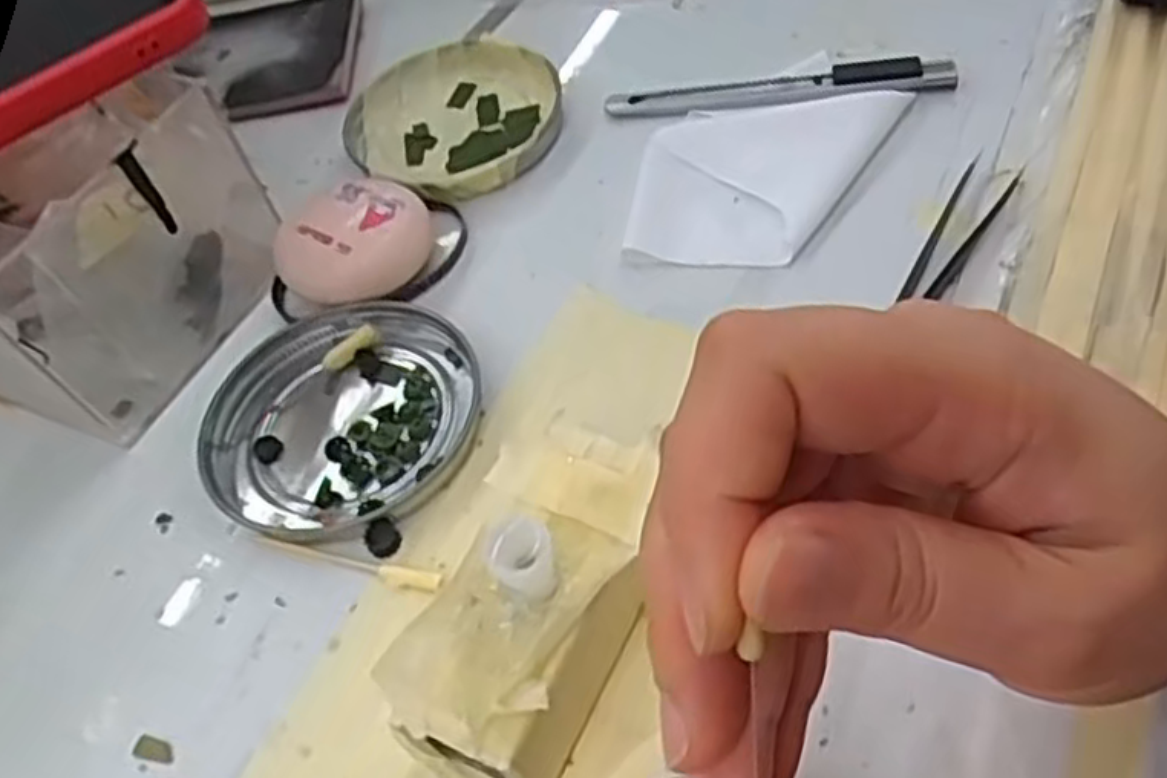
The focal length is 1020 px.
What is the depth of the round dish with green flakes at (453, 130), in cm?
37.5
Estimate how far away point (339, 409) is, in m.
0.294
